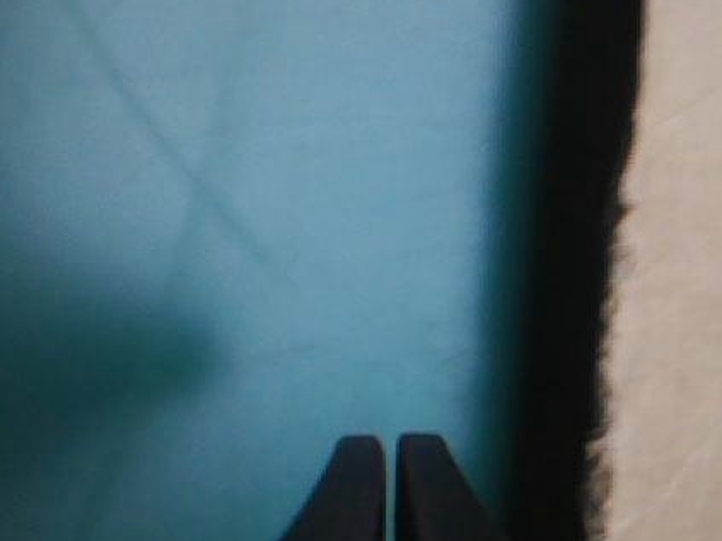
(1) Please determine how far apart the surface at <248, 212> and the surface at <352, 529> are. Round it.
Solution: about 8 centimetres
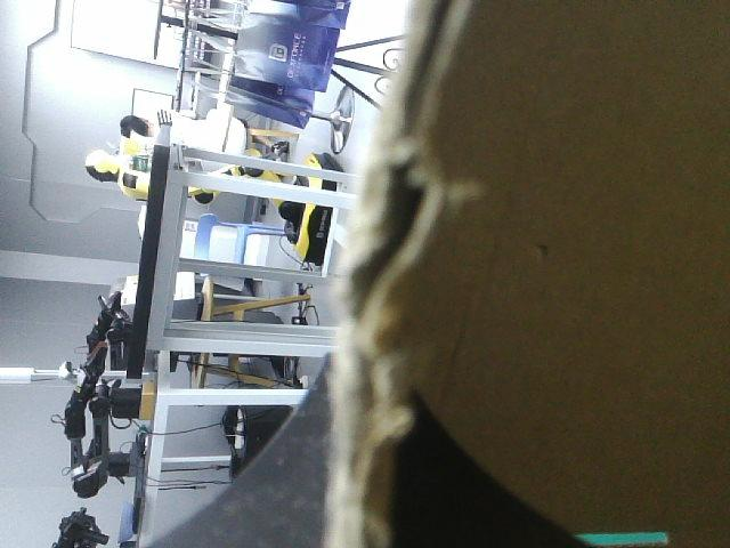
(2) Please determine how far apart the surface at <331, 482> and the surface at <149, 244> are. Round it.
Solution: about 184 centimetres
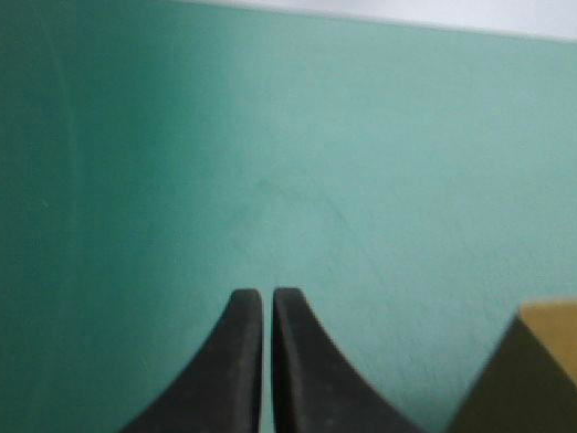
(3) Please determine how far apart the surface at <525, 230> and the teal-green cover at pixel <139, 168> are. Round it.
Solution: about 32 centimetres
